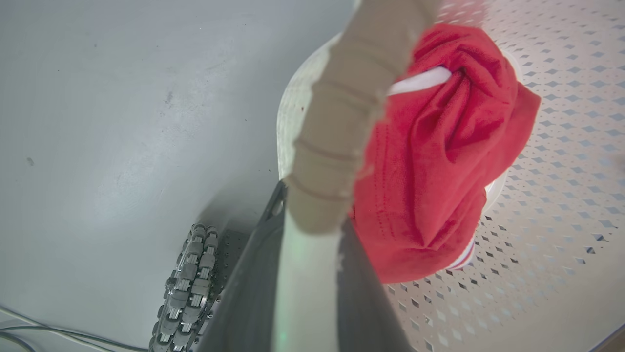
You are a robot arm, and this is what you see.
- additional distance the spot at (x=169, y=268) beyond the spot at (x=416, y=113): 318 millimetres
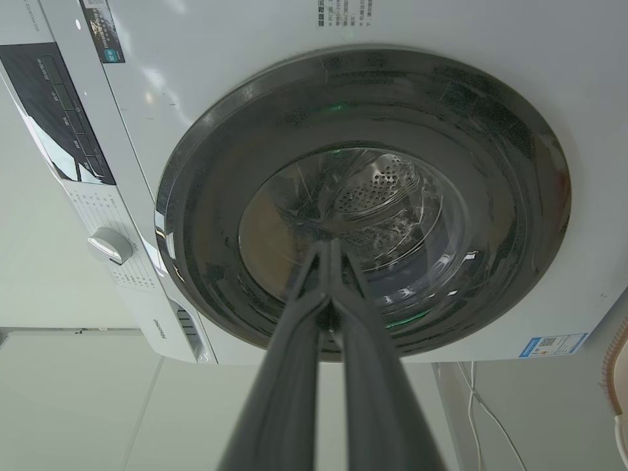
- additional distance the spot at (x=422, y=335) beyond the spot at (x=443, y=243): 73 millimetres
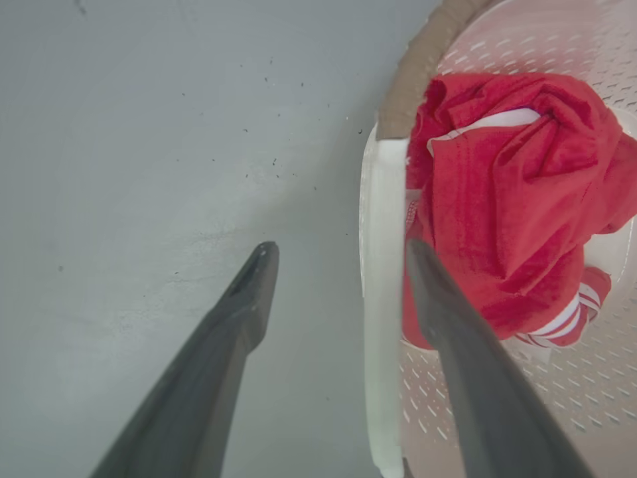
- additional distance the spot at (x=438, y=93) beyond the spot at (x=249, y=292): 100 millimetres
